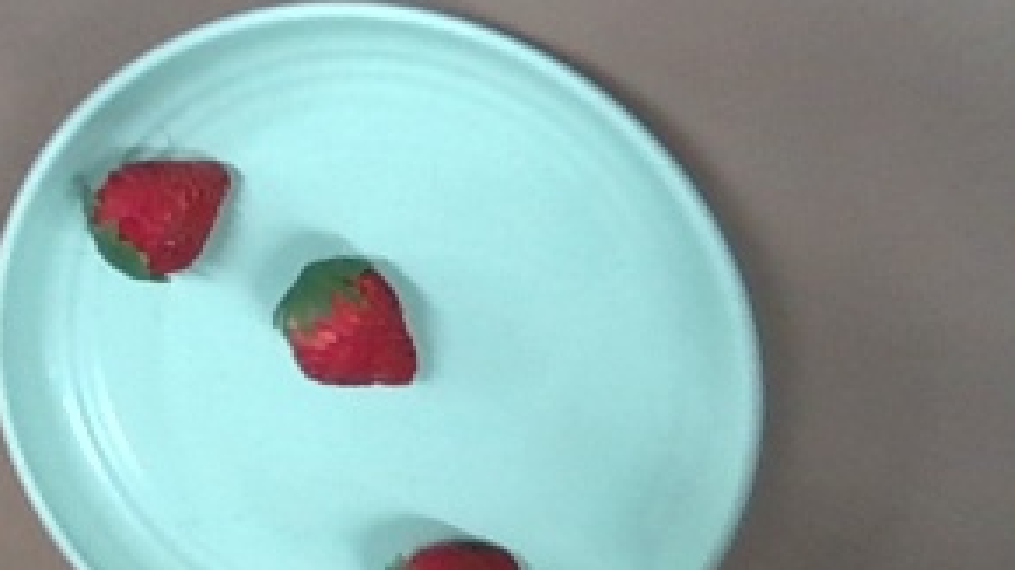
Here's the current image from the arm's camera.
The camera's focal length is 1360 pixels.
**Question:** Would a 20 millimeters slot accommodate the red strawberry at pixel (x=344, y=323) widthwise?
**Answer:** no

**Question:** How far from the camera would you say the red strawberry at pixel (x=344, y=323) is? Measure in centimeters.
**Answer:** 33.2

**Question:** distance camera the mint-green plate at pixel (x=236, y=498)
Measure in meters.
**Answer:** 0.391

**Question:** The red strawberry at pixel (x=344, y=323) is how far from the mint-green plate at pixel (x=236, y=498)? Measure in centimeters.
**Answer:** 8.2

